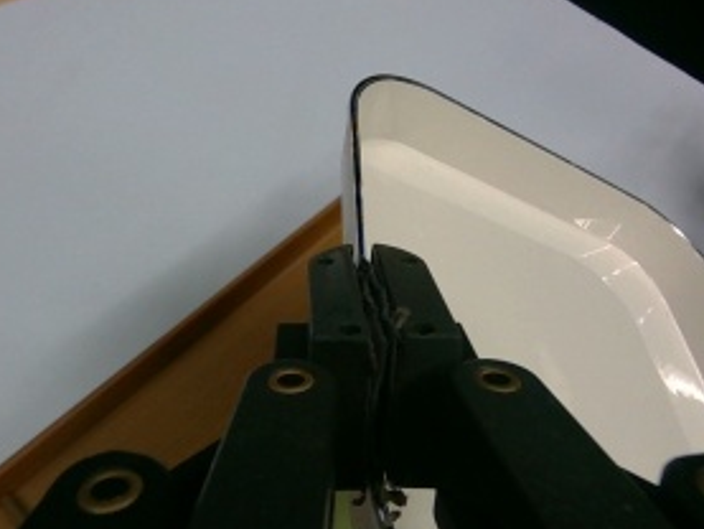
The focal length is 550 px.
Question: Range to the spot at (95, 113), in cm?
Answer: 29.0 cm.

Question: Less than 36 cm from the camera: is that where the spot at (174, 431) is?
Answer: Yes.

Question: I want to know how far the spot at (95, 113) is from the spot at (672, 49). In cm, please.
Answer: 60.4 cm.

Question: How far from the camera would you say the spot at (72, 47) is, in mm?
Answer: 311 mm.

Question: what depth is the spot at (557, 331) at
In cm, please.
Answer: 20.9 cm.

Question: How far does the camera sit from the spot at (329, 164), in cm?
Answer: 31.4 cm.

